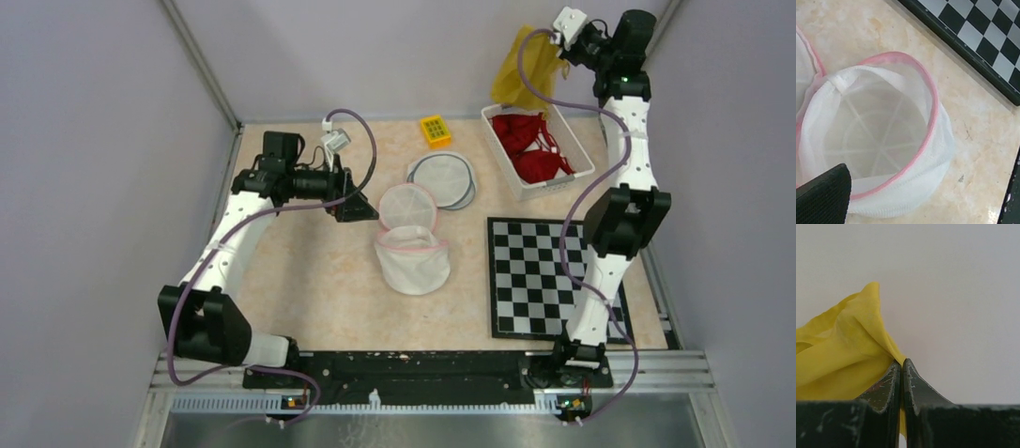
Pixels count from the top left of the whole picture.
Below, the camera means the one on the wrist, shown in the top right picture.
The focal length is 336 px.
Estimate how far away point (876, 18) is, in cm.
43.3
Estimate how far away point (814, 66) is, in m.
0.370
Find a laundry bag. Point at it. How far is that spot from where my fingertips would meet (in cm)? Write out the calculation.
Where the fingertips would meet: at (948, 173), depth ≈ 14.9 cm
Laundry bag: at (870, 137), depth ≈ 39.0 cm
Ahead = object depth - fingertip depth = 39.0 - 14.9 = 24.1 cm
Right of the fingertips ≈ -9.1 cm
Down from the fingertips ≈ -1.0 cm
Straight-line distance = √(ahead² + right² + down²) = √(24.1² + (-9.1)² + (-1.0)²) = 25.8 cm
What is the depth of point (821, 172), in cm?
30.5
